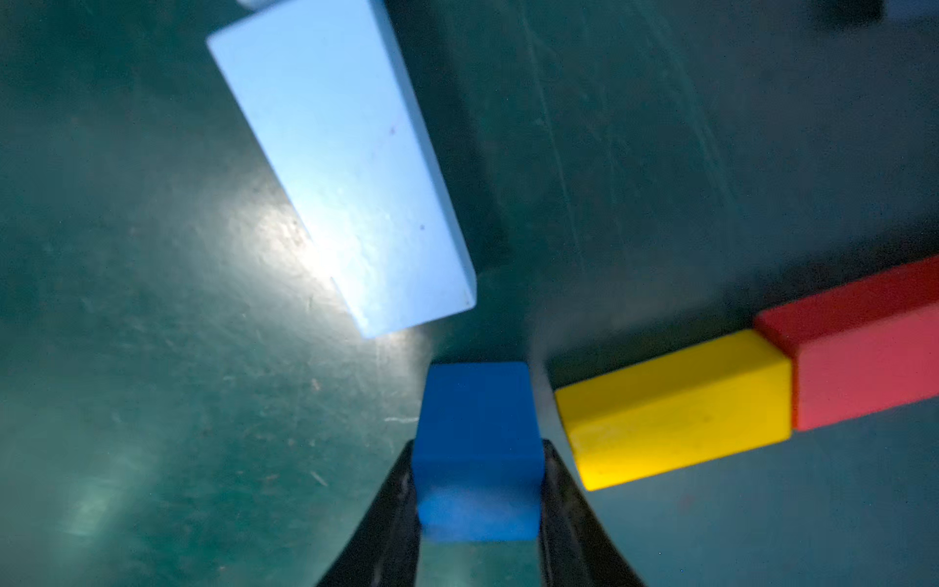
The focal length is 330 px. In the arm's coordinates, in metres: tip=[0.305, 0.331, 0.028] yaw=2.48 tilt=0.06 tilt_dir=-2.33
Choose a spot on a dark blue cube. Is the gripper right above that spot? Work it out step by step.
Dark blue cube: pixel (478, 416)
Spot straight below the gripper: (483, 476)
Gap right in the picture ≈ -0.003 m
Gap up in the picture ≈ 0.023 m
Picture right, in the arm's axes = (cos(yaw), sin(yaw)) = (cos(2.48), sin(2.48)) = (-0.789, 0.614)
Picture up, in the arm's axes = (-sin(yaw), cos(yaw)) = (-0.614, -0.789)
Move = gap right × picture right + gap up × picture up = -0.003 × (-0.789, 0.614) + 0.023 × (-0.614, -0.789) = (-0.012, -0.020) m
Target = tip + move = (0.305, 0.331) + (-0.012, -0.020) = (0.293, 0.311) m
Distance to move = √((-0.012)² + (-0.020)²) = 0.023 m
Lined up (within 0.02 m)? 0.023 ≥ 0.02, so no
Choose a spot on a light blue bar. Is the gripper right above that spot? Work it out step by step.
Light blue bar: pixel (346, 168)
Spot straight below the gripper: (483, 476)
Gap right in the picture ≈ -0.029 m
Gap up in the picture ≈ 0.078 m
Picture right, in the arm's axes = (cos(yaw), sin(yaw)) = (cos(2.48), sin(2.48)) = (-0.789, 0.614)
Picture up, in the arm's axes = (-sin(yaw), cos(yaw)) = (-0.614, -0.789)
Move = gap right × picture right + gap up × picture up = -0.029 × (-0.789, 0.614) + 0.078 × (-0.614, -0.789) = (-0.025, -0.079) m
Target = tip + move = (0.305, 0.331) + (-0.025, -0.079) = (0.280, 0.252) m
Distance to move = √((-0.025)² + (-0.079)²) = 0.083 m
Lined up (within 0.02 m)? 0.083 ≥ 0.02, so no
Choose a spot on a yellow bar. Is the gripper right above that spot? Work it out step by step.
Yellow bar: pixel (677, 406)
Spot straight below the gripper: (483, 476)
Gap right in the picture ≈ 0.050 m
Gap up in the picture ≈ 0.022 m
Picture right, in the arm's axes = (cos(yaw), sin(yaw)) = (cos(2.48), sin(2.48)) = (-0.789, 0.614)
Picture up, in the arm's axes = (-sin(yaw), cos(yaw)) = (-0.614, -0.789)
Move = gap right × picture right + gap up × picture up = 0.050 × (-0.789, 0.614) + 0.022 × (-0.614, -0.789) = (-0.053, 0.013) m
Target = tip + move = (0.305, 0.331) + (-0.053, 0.013) = (0.252, 0.344) m
Distance to move = √((-0.053)² + 0.013²) = 0.055 m
Lined up (within 0.02 m)? 0.055 ≥ 0.02, so no
